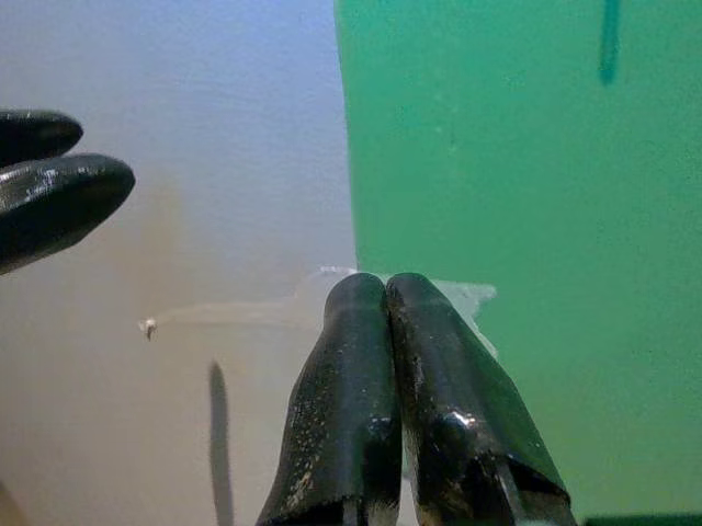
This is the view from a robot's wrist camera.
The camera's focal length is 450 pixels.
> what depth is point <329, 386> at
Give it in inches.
The depth is 2.4 inches.
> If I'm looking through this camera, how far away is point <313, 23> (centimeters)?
Around 19.5 centimeters.
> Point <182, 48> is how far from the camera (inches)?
9.1 inches from the camera.
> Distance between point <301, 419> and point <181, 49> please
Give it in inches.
Best guess: 9.0 inches.
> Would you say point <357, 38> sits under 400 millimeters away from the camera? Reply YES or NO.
YES
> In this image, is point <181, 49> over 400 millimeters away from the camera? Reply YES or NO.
NO
